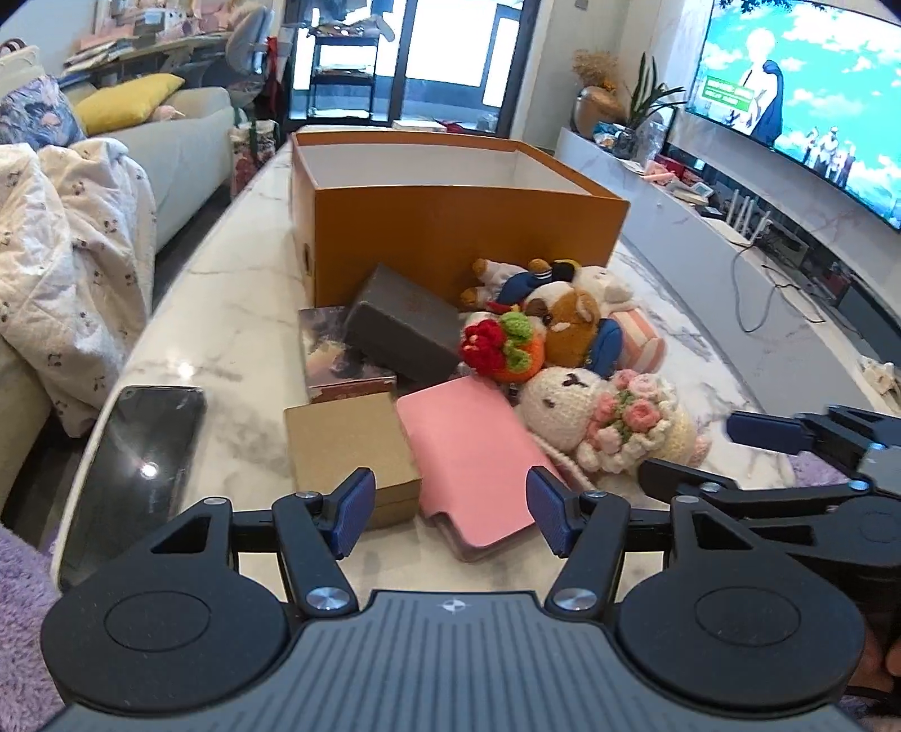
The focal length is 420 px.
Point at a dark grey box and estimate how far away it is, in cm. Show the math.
Location: (398, 324)
Endpoints: (356, 300), (458, 360)
Size in the image = √((458 - 356)² + (360 - 300)²) = 118 px
Actual size ≈ 7.5 cm
Distance from the camera = focal length × actual size / size in the image = 420 × 7.5 / 118 = 26.7 cm
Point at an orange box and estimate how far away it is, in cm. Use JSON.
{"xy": [423, 204], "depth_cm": 29.2}
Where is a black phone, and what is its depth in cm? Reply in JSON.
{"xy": [135, 478], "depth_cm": 19.6}
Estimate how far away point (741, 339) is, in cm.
116.4
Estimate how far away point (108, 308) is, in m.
0.576
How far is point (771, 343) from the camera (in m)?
1.030
